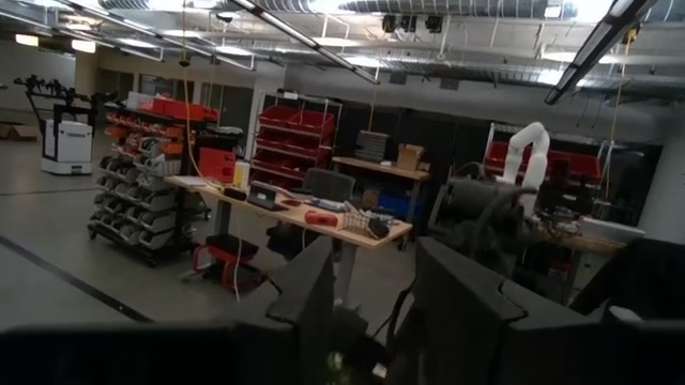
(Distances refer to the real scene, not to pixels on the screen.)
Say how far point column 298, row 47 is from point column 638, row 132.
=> Best guess: 5.0 m.
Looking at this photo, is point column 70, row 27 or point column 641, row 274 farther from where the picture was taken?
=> I'd go with point column 70, row 27.
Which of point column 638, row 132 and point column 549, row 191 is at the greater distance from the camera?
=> Point column 638, row 132 sits farther back.
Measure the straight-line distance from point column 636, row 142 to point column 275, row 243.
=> Approximately 4.9 m.
